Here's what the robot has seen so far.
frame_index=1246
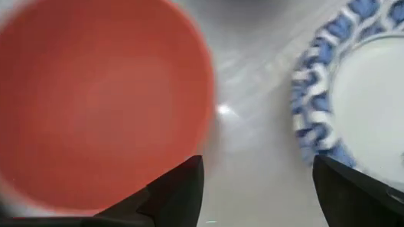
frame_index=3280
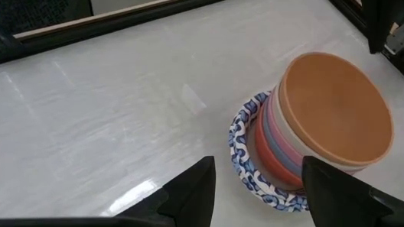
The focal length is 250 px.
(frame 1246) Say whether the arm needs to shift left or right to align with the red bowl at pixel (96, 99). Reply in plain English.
Easy: left.
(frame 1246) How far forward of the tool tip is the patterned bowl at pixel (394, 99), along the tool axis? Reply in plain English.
Estimated 12.6 centimetres.
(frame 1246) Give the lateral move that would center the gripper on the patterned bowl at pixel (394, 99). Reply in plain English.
Estimate: 13.6 centimetres right.
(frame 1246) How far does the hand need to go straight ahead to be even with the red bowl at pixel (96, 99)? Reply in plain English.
12.4 centimetres forward.
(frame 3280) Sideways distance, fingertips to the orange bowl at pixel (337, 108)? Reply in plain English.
For the orange bowl at pixel (337, 108): 12.8 centimetres right.
